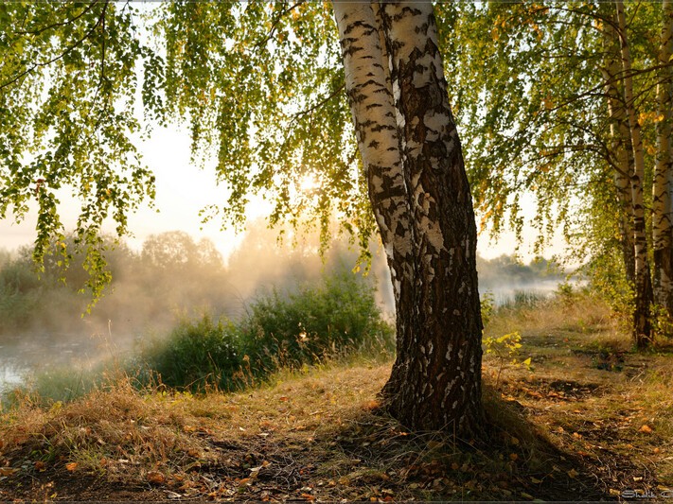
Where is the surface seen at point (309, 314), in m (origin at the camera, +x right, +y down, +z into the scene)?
(-0.56, 1.31, 10.10)

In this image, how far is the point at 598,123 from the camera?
8.23 m

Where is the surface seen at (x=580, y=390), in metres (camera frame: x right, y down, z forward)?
(2.53, 1.43, 5.05)

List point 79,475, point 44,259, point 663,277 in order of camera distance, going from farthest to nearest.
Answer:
1. point 44,259
2. point 663,277
3. point 79,475

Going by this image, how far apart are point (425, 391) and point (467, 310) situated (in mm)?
643

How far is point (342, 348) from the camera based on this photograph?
850 cm

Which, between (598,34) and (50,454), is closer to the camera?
(50,454)

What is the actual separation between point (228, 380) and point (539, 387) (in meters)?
5.22

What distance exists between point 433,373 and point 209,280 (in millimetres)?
16895

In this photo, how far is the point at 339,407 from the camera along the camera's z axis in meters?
4.15

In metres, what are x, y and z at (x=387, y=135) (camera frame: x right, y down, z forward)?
(0.40, -0.91, 3.78)

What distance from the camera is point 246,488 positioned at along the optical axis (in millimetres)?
2900

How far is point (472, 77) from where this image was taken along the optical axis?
6.16 m

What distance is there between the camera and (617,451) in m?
3.58

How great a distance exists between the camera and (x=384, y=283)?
21526 millimetres

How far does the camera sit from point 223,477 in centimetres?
303

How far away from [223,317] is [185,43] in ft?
21.8

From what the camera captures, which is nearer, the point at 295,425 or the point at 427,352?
the point at 427,352

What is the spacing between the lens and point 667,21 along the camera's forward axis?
7352mm

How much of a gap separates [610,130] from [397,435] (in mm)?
7634

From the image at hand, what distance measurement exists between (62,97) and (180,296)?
14.7m

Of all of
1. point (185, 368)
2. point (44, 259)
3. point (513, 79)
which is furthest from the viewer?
point (44, 259)

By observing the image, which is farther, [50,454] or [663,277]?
[663,277]
